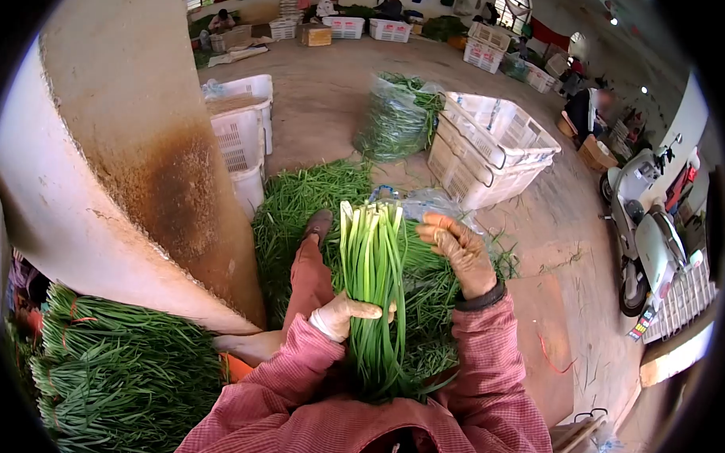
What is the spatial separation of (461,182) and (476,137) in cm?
27.3

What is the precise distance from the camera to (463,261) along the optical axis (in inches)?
10.92

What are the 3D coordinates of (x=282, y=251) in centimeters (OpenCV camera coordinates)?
(-30.8, 9.8, 89.9)

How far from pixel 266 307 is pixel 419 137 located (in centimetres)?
110.0

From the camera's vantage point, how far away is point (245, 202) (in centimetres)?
85.2

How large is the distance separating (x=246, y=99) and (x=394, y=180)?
3.113 feet

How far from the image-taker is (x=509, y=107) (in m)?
1.186

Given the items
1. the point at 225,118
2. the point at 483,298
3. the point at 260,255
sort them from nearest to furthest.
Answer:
the point at 483,298, the point at 260,255, the point at 225,118

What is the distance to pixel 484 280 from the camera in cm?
26.5

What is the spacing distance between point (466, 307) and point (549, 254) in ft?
4.518

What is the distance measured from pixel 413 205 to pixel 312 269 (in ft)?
2.062

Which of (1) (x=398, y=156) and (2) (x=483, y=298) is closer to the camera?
(2) (x=483, y=298)

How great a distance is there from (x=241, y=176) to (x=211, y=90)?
2.936 ft

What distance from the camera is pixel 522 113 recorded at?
1.208m

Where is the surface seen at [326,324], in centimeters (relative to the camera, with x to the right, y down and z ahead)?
(-5.0, 13.7, 31.7)

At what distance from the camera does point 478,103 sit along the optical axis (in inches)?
44.19

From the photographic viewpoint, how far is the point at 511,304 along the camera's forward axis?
0.258 metres

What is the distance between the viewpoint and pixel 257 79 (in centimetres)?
125.4

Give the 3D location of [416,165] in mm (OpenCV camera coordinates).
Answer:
(314, -353, 1360)

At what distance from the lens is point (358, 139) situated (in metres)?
1.338

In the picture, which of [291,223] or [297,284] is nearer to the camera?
[297,284]

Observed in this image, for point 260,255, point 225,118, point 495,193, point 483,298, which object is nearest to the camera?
point 483,298

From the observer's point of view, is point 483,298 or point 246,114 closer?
point 483,298
